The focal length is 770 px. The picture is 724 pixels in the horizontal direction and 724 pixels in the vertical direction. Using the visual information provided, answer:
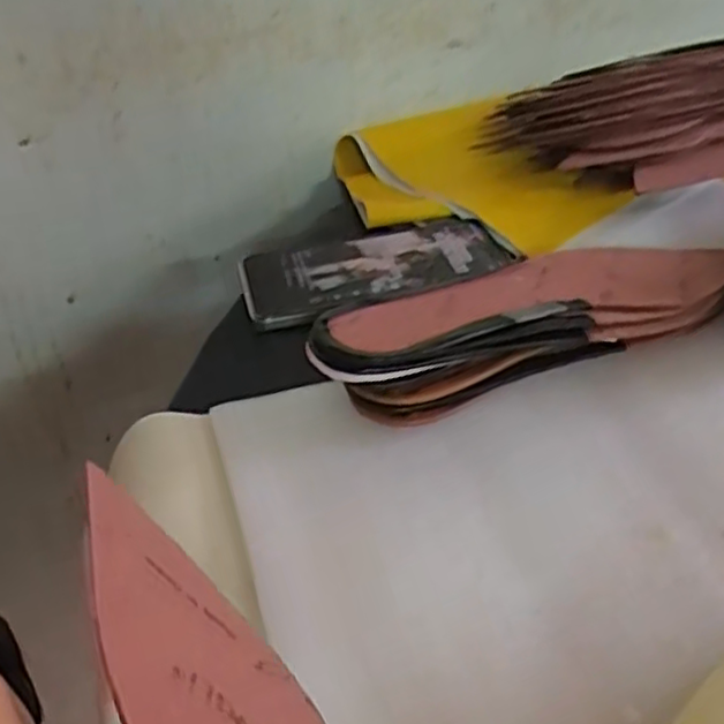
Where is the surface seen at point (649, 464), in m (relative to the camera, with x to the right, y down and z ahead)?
(0.132, 0.047, 0.355)

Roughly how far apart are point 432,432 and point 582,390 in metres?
0.083

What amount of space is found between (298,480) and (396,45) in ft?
1.261

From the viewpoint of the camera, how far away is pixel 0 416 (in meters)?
0.624

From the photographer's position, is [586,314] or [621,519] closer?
[621,519]

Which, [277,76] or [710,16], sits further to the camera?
[710,16]

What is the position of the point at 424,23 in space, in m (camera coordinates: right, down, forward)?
(0.048, -0.260, 0.595)

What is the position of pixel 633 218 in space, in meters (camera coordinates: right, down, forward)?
(0.187, -0.099, 0.532)

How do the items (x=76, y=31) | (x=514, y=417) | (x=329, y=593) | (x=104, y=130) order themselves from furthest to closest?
1. (x=104, y=130)
2. (x=76, y=31)
3. (x=514, y=417)
4. (x=329, y=593)

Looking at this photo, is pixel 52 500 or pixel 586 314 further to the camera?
pixel 52 500

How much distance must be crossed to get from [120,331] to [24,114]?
17.7cm

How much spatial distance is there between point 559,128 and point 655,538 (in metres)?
0.332

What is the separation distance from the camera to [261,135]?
585 millimetres

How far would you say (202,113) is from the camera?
55.6 cm

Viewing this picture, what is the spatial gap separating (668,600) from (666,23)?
1.821ft

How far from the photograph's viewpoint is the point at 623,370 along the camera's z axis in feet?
1.319

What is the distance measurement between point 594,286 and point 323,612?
0.741 feet

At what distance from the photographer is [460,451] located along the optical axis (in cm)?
35.7

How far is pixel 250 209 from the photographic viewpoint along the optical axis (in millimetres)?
613

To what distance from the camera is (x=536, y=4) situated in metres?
0.629

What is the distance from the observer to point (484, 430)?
36.5 cm

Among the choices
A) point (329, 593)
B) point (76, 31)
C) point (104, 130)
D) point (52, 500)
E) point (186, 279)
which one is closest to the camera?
point (329, 593)

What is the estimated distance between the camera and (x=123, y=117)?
52.9cm
